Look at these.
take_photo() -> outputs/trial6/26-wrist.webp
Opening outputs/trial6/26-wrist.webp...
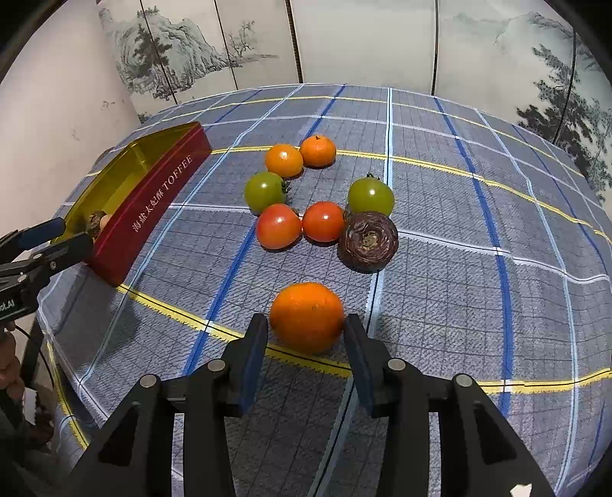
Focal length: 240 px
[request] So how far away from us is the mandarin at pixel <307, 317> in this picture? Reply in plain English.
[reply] 4 inches or so.
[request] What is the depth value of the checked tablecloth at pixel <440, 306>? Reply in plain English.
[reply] Estimated at 5 inches.
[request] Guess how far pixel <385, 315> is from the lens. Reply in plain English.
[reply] Looks like 5 inches.
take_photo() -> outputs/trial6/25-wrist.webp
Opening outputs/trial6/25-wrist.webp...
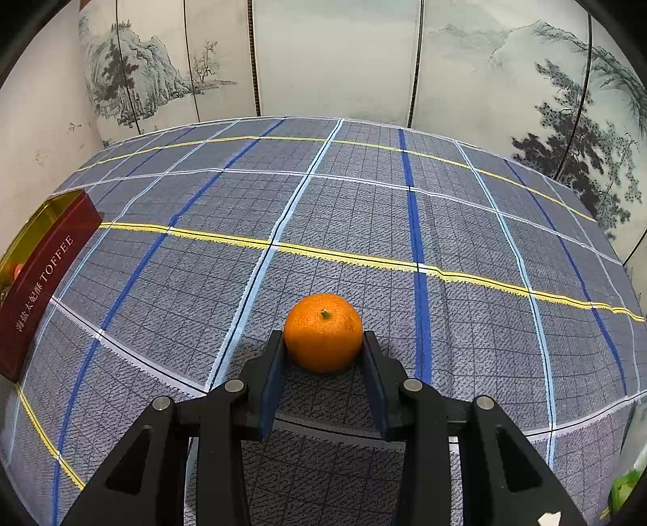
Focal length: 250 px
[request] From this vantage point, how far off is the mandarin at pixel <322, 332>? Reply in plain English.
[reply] Somewhere near 4 inches.
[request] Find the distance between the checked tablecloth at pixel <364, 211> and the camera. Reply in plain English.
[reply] The depth is 8 inches.
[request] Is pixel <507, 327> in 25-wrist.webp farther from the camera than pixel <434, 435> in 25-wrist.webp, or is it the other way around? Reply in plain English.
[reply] That would be pixel <507, 327> in 25-wrist.webp.
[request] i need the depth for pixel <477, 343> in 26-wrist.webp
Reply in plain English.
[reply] About 5 inches.
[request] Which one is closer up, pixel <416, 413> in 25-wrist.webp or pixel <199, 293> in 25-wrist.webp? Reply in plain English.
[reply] That's pixel <416, 413> in 25-wrist.webp.
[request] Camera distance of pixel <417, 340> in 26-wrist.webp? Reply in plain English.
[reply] Roughly 5 inches.
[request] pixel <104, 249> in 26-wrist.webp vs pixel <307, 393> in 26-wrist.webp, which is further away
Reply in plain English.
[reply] Farther: pixel <104, 249> in 26-wrist.webp
